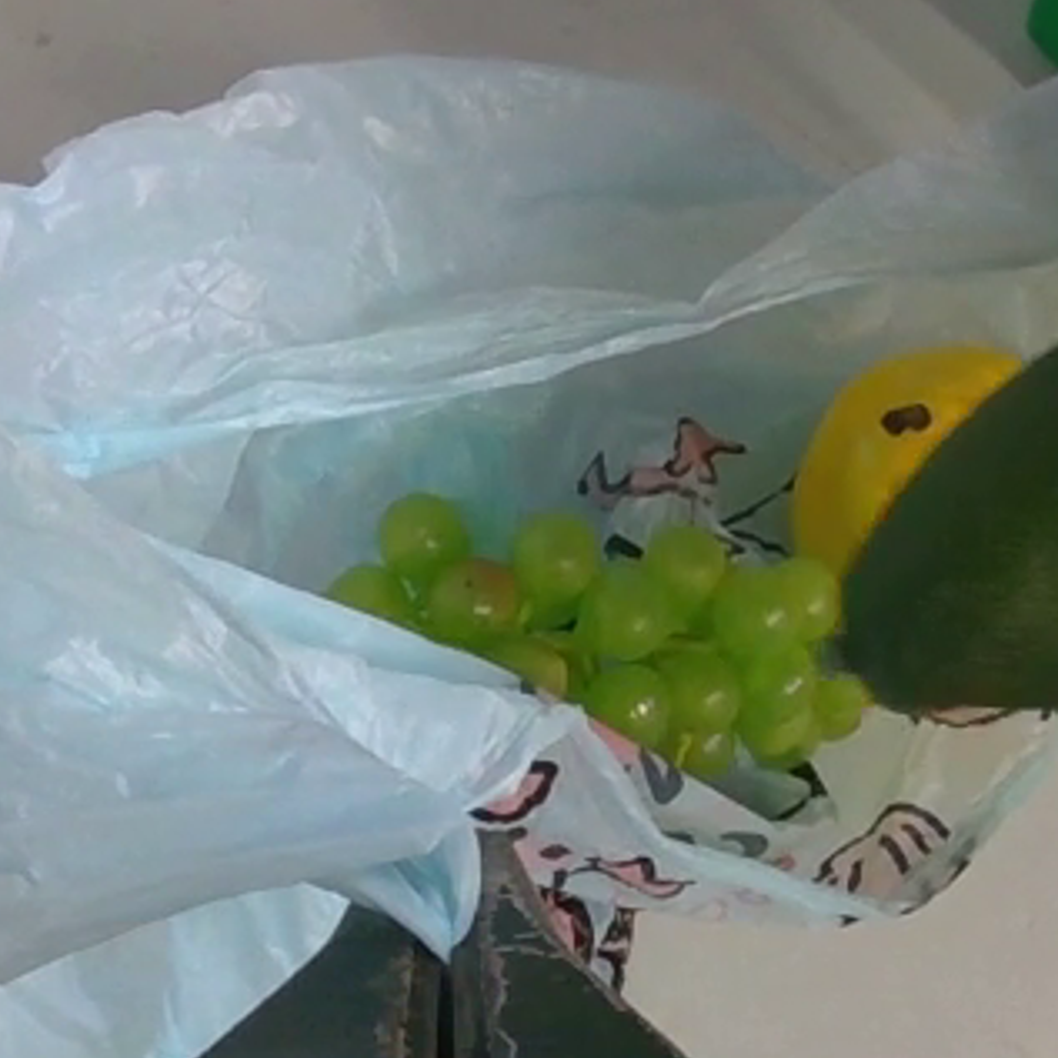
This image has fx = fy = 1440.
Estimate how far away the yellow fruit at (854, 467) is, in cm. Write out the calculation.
Real size ≈ 5.6 cm
Opposite edges: (794, 539), (955, 347)
Size in the image = √((955 - 794)² + (539 - 347)²) = 251 px
Distance from the camera = focal length · real size / size in the image = 1440 · 5.6 / 251 = 32.1 cm
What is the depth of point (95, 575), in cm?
17.2
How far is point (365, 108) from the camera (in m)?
0.252
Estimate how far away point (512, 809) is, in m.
0.246
